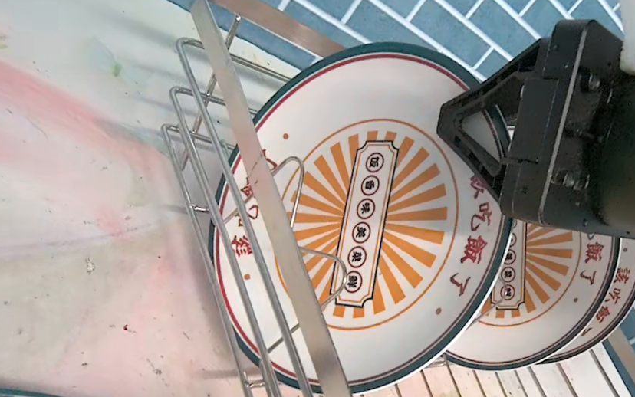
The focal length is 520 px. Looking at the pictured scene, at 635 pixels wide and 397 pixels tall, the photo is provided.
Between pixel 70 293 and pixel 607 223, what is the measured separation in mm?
252

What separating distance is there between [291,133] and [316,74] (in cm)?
3.5

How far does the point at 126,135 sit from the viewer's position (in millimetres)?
384

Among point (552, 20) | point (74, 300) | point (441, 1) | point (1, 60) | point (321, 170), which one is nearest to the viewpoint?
point (74, 300)

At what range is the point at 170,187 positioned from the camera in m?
0.373

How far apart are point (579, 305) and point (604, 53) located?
0.216m

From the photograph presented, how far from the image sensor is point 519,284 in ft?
1.177

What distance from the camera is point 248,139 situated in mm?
256

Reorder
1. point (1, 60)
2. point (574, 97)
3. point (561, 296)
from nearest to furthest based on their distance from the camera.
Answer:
point (574, 97) < point (561, 296) < point (1, 60)

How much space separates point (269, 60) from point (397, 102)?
0.285 m

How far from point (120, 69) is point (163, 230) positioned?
0.440 ft

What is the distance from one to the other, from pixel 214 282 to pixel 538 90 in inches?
8.91

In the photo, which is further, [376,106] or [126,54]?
[126,54]

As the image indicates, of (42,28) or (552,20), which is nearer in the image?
(42,28)

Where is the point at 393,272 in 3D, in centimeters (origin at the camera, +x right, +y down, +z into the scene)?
(3.9, 3.6, 26.5)

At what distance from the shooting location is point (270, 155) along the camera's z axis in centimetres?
33.1

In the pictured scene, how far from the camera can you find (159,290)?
0.316 metres

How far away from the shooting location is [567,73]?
0.521 feet

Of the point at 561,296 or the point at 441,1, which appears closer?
the point at 561,296

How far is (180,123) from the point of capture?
420 mm

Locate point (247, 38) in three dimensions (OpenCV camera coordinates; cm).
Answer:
(-6.0, -14.2, 57.7)

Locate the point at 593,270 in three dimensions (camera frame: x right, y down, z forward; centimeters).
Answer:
(19.2, 4.5, 32.6)

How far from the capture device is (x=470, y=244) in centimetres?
24.2
